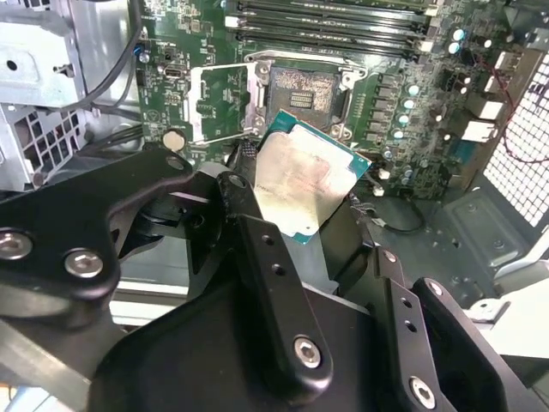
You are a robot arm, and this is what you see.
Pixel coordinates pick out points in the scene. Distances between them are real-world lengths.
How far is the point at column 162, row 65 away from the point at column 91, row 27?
7 cm.
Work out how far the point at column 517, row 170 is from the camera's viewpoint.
25 cm.
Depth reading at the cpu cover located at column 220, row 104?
30 cm.
